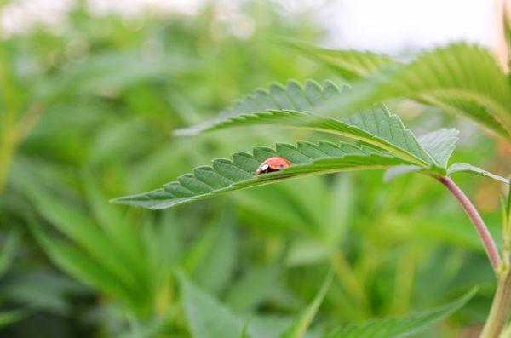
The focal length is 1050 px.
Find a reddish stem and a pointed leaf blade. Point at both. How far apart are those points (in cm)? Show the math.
Reddish stem: at (474, 221), depth ≈ 22.1 cm
Pointed leaf blade: at (247, 169), depth ≈ 21.9 cm
Gap in the image plane ≈ 4.9 cm
Depth gap = 22.1 − 21.9 = 0.2 cm
Distance = √(gap in the image plane² + depth gap²) = √(4.9² + 0.2²) = 4.9 cm
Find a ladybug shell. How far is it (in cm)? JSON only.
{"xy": [272, 165], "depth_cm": 22.5}
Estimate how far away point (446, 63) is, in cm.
18.6
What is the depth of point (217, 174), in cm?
21.6
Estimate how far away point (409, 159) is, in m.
0.211
